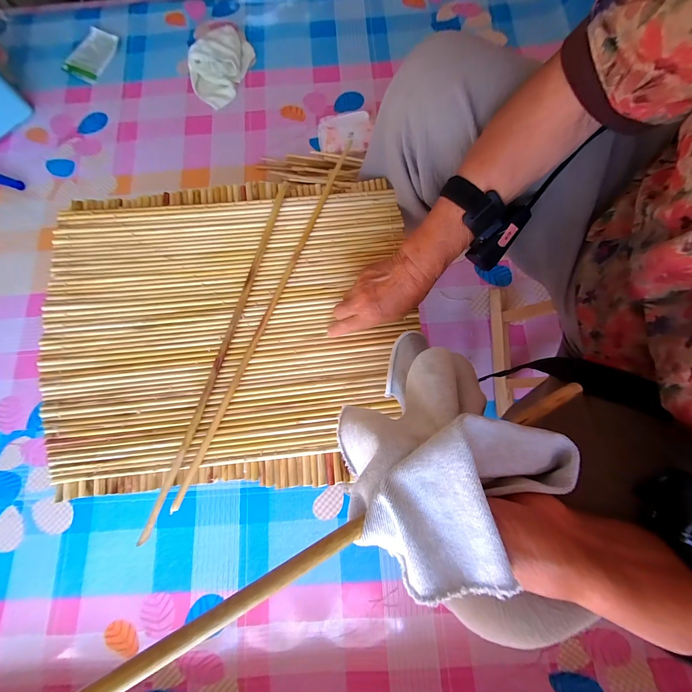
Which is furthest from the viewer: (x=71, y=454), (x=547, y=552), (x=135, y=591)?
(x=135, y=591)

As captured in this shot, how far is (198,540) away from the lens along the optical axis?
0.585 metres

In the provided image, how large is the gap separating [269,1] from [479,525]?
1.347 m

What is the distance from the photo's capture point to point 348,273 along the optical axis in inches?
16.92

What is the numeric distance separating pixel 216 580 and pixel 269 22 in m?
1.394

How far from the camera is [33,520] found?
1.927 ft

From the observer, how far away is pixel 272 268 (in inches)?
16.94

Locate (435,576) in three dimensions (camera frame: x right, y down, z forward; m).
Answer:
(0.048, 0.124, 0.160)

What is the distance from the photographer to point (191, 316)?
0.412 m

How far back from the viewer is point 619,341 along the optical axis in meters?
0.275

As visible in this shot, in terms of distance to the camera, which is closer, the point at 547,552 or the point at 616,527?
the point at 547,552

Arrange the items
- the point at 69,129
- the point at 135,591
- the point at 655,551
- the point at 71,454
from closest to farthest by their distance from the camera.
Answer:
the point at 655,551 < the point at 71,454 < the point at 135,591 < the point at 69,129

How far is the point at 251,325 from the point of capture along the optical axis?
41.2cm

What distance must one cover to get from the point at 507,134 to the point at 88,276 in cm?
52.7

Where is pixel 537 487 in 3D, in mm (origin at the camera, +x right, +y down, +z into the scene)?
(123, 91, 191)

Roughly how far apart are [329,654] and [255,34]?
4.969ft

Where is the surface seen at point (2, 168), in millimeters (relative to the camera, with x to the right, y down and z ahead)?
(-897, -465, 779)

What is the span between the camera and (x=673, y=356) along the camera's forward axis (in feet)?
0.695

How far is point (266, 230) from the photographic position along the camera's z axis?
0.442 meters

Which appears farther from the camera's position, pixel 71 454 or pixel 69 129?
pixel 69 129

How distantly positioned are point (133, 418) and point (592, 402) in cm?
52.9

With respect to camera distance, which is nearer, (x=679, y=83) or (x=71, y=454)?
(x=679, y=83)

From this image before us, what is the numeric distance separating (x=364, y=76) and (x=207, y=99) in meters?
0.436
